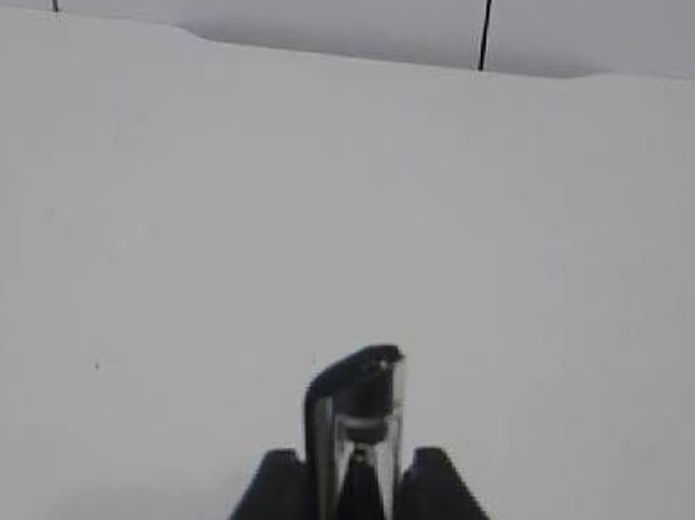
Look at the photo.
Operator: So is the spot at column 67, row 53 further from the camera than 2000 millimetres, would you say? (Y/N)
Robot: N
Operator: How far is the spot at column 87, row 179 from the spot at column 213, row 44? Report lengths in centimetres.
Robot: about 22.3 centimetres
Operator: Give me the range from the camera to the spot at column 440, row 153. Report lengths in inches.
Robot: about 25.8 inches
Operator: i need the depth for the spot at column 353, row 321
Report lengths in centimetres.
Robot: about 51.3 centimetres
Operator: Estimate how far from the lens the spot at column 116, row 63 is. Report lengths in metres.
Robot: about 0.763 metres
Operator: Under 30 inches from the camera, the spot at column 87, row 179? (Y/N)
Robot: Y
